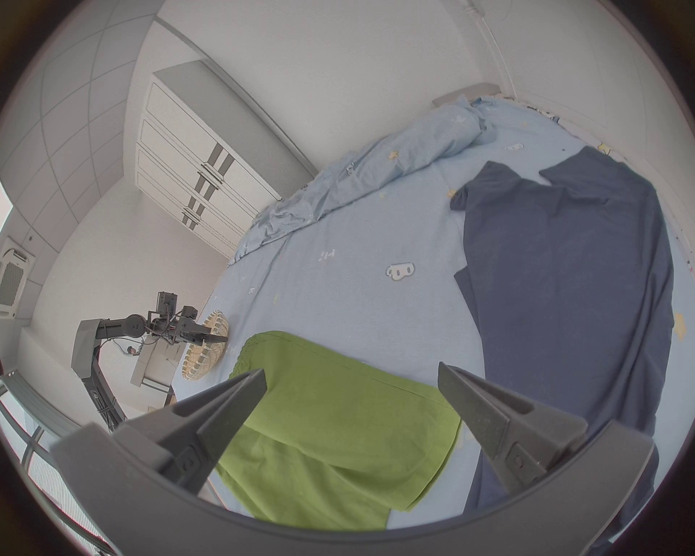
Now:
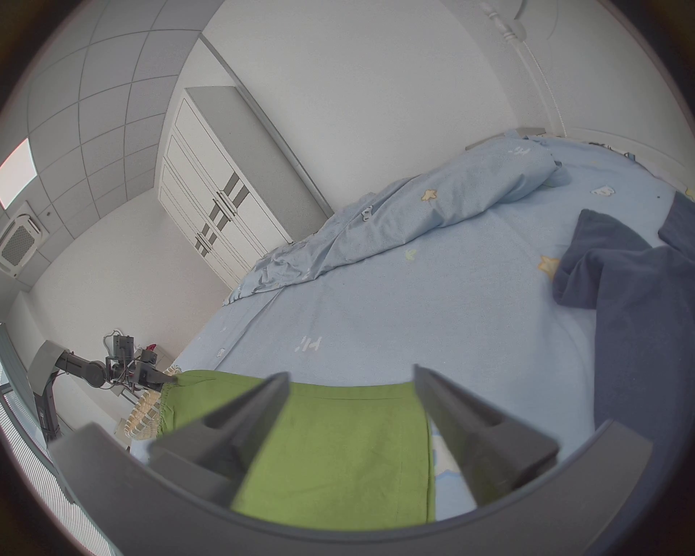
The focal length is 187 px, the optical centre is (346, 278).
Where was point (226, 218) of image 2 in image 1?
[213, 187]
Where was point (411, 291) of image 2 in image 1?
[383, 215]
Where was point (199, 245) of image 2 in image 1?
[186, 220]
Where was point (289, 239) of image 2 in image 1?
[278, 197]
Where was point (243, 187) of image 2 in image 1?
[228, 155]
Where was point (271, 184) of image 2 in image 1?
[253, 148]
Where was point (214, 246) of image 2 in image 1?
[203, 217]
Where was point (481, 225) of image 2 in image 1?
[426, 174]
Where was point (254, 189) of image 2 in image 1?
[239, 156]
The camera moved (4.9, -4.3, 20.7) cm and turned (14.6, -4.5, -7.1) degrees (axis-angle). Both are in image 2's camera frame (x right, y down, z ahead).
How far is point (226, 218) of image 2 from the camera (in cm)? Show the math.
Match in image 1: (213, 187)
Lens distortion: too large to triangulate
Depth by eye: about 137.5 cm
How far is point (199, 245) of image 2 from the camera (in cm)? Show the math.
Match in image 1: (186, 220)
Lens distortion: too large to triangulate
Depth by eye: about 185.3 cm
